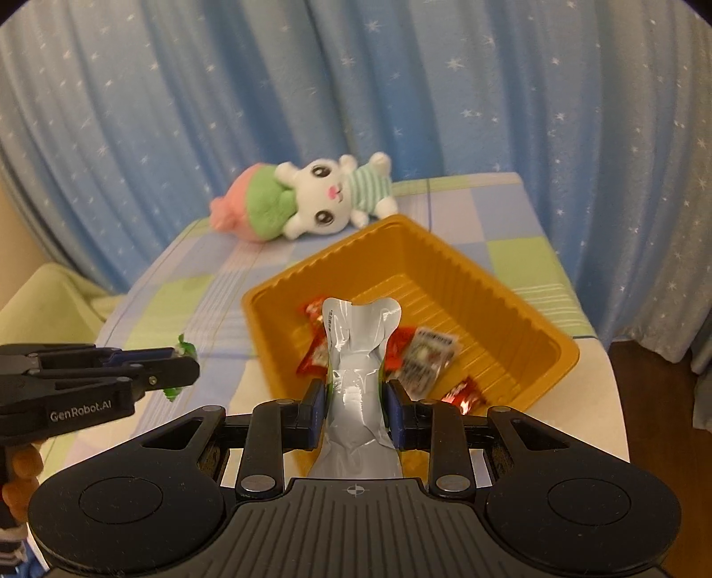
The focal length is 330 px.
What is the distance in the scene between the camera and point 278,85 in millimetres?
521

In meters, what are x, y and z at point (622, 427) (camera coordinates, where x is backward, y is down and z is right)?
(-0.202, 0.102, 0.228)

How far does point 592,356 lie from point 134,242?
1.336 meters

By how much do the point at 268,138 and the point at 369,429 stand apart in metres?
0.792

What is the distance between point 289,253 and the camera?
0.534 metres

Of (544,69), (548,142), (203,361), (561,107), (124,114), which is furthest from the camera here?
(124,114)

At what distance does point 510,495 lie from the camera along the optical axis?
5.0 cm

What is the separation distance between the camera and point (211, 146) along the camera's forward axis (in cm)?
70.2

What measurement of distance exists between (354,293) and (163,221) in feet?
2.728

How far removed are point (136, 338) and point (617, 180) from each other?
3.360ft

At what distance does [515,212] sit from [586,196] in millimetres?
386

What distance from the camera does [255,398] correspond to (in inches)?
13.54

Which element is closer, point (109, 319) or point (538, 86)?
point (538, 86)

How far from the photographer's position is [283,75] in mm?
504

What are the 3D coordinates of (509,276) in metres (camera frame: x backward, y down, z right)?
(-0.362, -0.037, 0.182)

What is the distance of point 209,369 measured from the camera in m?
0.393

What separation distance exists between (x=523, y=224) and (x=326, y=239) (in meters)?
0.307

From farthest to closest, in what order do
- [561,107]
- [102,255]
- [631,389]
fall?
[102,255]
[631,389]
[561,107]

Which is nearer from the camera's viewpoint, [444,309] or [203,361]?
[444,309]

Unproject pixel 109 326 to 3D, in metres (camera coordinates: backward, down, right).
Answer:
(-0.559, 0.038, -0.513)

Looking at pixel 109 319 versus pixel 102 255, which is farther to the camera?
pixel 102 255

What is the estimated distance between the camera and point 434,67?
0.494m

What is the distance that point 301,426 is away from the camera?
91 millimetres
